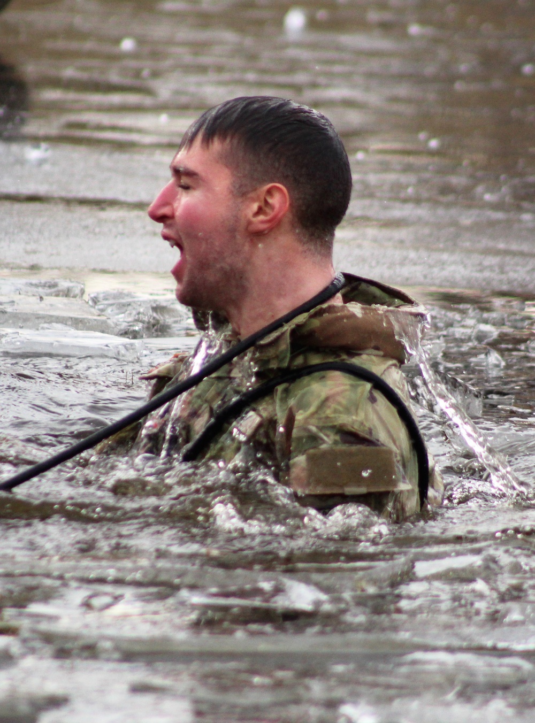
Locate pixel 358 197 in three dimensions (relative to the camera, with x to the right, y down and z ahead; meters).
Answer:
(0.77, -1.38, 18.39)

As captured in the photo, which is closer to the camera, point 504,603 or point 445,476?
point 504,603

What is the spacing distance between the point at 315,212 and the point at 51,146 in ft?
48.6

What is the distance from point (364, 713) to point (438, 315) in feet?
27.0

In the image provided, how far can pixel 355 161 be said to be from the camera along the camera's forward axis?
67.5ft

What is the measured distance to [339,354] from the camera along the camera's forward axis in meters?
5.74

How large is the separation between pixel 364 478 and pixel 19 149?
15.4 meters

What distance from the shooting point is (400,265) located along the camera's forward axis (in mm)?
14687

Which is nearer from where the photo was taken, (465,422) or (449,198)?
(465,422)

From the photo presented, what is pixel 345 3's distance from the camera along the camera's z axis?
4591 centimetres

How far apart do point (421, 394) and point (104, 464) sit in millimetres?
2697

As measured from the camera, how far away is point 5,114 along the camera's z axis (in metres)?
22.9

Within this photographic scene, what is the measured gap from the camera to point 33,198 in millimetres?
17406

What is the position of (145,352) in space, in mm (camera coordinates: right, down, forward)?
(-586, -42, 10531)

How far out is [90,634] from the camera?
4570 millimetres

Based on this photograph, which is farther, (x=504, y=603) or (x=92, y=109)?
(x=92, y=109)

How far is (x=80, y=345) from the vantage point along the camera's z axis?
34.1 ft

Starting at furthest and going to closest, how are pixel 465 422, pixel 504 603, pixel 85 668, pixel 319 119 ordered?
pixel 465 422
pixel 319 119
pixel 504 603
pixel 85 668

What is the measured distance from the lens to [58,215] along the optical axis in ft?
54.2

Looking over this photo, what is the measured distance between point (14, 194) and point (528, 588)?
1254cm

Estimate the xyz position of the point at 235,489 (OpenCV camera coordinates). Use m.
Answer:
(-0.09, 0.34, 5.88)

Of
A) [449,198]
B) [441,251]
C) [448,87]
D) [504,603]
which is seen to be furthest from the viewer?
[448,87]

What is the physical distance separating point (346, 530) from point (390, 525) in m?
0.23
